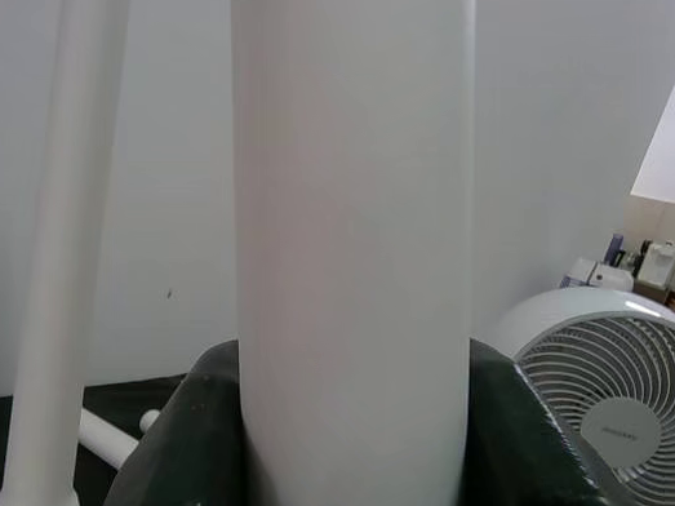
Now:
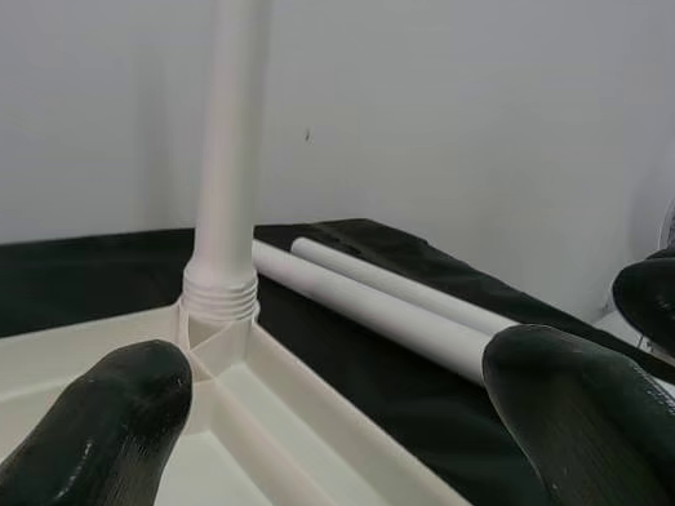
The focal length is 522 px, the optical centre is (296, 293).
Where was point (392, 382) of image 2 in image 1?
out of view
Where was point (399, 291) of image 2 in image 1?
hidden
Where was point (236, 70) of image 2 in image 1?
[55, 313]
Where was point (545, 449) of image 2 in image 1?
on the gripper
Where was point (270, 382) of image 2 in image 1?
out of view
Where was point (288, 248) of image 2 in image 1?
[136, 423]
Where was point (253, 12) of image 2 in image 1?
[73, 262]
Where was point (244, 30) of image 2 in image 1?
[63, 277]
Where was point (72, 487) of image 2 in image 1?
on the gripper
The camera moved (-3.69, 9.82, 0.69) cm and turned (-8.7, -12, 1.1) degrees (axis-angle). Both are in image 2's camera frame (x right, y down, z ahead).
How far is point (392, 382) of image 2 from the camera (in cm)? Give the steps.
Match in image 1: out of view, so can't triangulate
Depth by eye: about 36.6 cm
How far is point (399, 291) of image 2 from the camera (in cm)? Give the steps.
Match in image 1: hidden, so can't triangulate
Depth by eye: about 46.6 cm
